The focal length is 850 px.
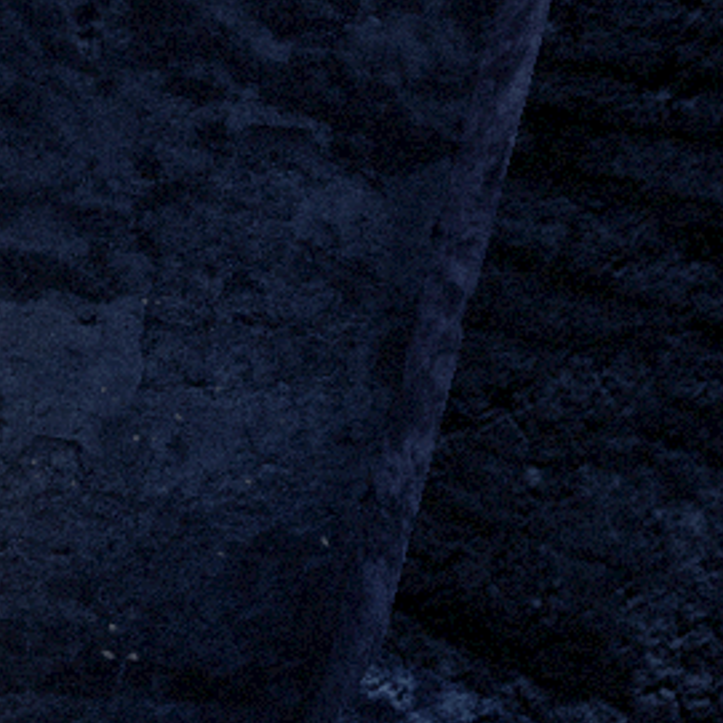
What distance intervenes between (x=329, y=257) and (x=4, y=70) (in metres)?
1.65

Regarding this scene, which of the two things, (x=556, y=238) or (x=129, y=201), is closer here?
(x=556, y=238)

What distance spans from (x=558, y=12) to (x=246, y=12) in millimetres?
3186

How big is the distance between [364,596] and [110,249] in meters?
1.99

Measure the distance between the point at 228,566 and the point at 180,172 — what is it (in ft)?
6.21

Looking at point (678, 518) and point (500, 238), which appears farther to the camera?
point (500, 238)

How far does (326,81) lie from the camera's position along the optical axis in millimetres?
4006

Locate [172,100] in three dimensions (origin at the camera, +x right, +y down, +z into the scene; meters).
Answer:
(-0.86, -1.19, 3.84)

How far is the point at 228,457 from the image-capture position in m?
4.08

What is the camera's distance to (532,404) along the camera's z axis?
99cm

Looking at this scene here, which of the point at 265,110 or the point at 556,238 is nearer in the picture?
the point at 556,238

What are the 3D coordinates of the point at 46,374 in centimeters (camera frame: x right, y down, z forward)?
(-143, 6, 383)

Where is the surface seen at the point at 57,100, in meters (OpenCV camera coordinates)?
(-1.34, -1.15, 3.72)

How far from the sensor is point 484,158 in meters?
3.82

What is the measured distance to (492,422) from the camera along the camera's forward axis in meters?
1.01

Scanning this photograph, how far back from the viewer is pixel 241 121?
3.93 m

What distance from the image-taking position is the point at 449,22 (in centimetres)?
412

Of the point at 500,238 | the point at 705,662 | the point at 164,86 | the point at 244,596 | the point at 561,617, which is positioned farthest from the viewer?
the point at 244,596

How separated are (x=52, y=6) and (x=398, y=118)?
5.35 ft

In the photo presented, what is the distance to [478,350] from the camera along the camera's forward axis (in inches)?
40.3

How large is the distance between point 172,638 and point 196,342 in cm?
144

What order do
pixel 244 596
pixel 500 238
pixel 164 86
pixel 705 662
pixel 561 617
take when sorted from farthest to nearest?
1. pixel 244 596
2. pixel 164 86
3. pixel 500 238
4. pixel 561 617
5. pixel 705 662

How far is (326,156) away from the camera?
4.04m
